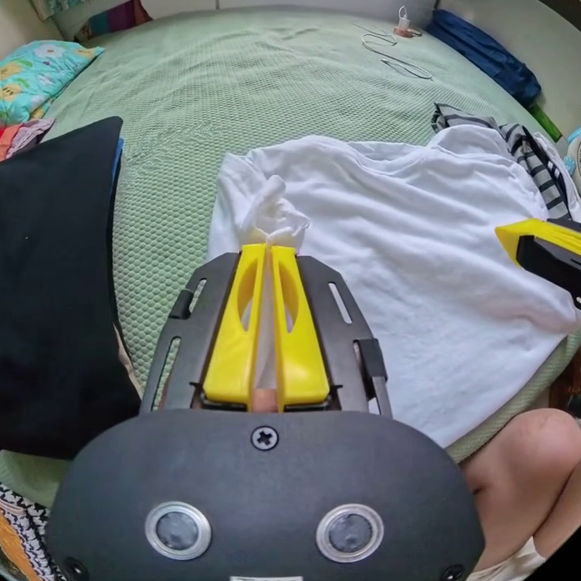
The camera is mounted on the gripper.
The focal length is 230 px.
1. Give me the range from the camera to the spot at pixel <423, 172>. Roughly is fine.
29 cm
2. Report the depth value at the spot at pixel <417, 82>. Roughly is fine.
43 cm
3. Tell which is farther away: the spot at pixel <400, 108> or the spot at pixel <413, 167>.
The spot at pixel <400, 108>
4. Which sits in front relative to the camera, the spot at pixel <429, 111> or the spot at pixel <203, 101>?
The spot at pixel <203, 101>
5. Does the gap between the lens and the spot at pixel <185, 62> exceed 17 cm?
Yes
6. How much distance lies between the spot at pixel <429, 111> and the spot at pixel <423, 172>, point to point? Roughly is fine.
27 cm
